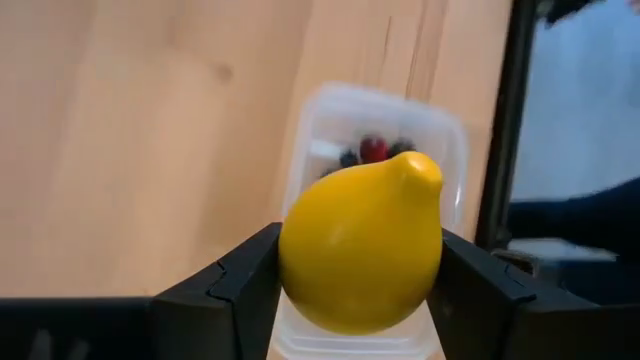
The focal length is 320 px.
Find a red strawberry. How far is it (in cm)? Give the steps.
Position in the image: (374, 148)
Endpoints: (360, 149), (387, 149)
Apparent span = 387 - 360 = 27 px
Real span ≈ 2.2 cm
Distance from the camera = focal length · real span / apparent span = 320 · 2.2 / 27 = 26.1 cm
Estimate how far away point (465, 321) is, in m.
0.076
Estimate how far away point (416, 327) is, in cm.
27.4
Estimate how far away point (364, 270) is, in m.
0.075
